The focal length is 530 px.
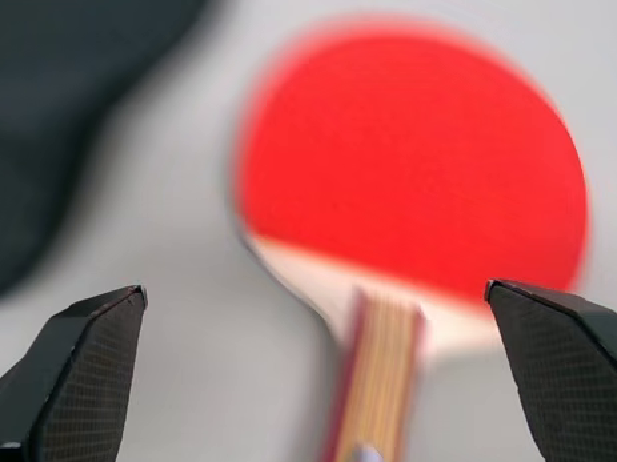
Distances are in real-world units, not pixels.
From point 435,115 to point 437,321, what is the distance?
98 mm

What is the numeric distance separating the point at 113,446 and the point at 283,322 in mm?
112

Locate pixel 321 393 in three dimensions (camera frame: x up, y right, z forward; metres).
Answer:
(-0.056, 0.005, 0.181)

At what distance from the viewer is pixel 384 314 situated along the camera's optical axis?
0.195 m

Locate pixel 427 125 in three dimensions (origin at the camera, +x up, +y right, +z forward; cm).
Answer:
(4.7, 5.2, 24.1)

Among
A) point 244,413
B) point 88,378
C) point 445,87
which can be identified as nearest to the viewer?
point 88,378

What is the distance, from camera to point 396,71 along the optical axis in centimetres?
25.3

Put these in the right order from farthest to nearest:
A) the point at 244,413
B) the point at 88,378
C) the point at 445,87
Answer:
the point at 445,87, the point at 244,413, the point at 88,378

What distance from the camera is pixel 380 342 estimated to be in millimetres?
189

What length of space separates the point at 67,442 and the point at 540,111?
10.01 inches

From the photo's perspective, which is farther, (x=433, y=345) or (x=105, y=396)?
(x=433, y=345)

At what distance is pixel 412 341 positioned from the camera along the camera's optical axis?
0.191 meters

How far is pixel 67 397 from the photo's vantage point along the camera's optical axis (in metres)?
0.065

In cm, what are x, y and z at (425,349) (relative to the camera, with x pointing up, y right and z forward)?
(-4.3, 4.2, 19.2)

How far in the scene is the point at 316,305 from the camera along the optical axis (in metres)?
0.194

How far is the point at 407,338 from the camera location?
19.1 cm

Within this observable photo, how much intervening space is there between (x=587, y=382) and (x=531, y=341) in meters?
0.016

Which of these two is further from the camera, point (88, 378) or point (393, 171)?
point (393, 171)

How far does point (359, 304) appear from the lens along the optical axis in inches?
7.72

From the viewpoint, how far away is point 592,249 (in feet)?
0.778

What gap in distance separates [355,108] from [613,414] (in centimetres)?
18.5

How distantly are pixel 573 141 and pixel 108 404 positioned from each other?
0.841 ft
